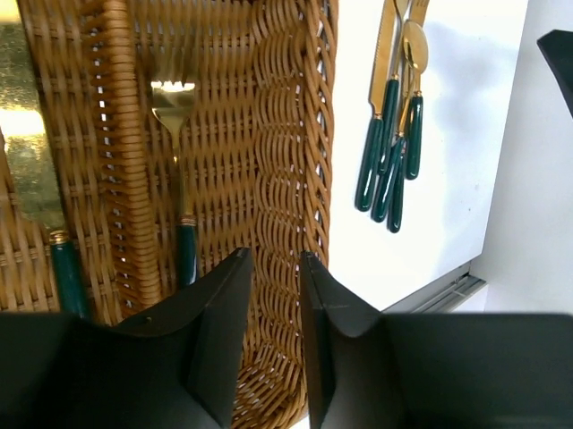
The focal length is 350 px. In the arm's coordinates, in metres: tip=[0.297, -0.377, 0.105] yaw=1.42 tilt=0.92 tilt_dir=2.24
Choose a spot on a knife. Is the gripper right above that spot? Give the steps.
Knife: at (37, 180)
Spot straight below the gripper: (190, 220)
Offset right in the picture: about -0.069 m
Offset up in the picture: about 0.030 m
Picture right, in the arm's axes = (cos(yaw), sin(yaw)) = (cos(1.42), sin(1.42)) = (0.150, 0.989)
Picture up, in the arm's axes = (-sin(yaw), cos(yaw)) = (-0.989, 0.150)
Move = offset right * picture right + offset up * picture up = -0.069 * (0.150, 0.989) + 0.030 * (-0.989, 0.150) = (-0.040, -0.064) m
Goal = tip + move = (0.297, -0.377) + (-0.040, -0.064) = (0.257, -0.441) m
Length of the move = sqrt((-0.040)^2 + (-0.064)^2) = 0.075 m
Lined up (within 0.02 m)? 0.075 >= 0.02, so no
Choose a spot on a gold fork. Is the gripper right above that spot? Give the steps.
Gold fork: at (177, 161)
Spot straight below the gripper: (190, 220)
Offset right in the picture: about -0.003 m
Offset up in the picture: about 0.034 m
Picture right, in the arm's axes = (cos(yaw), sin(yaw)) = (cos(1.42), sin(1.42)) = (0.150, 0.989)
Picture up, in the arm's axes = (-sin(yaw), cos(yaw)) = (-0.989, 0.150)
Move = offset right * picture right + offset up * picture up = -0.003 * (0.150, 0.989) + 0.034 * (-0.989, 0.150) = (-0.034, 0.002) m
Goal = tip + move = (0.297, -0.377) + (-0.034, 0.002) = (0.263, -0.375) m
Length of the move = sqrt((-0.034)^2 + 0.002^2) = 0.034 m
Lined up (within 0.02 m)? 0.034 >= 0.02, so no
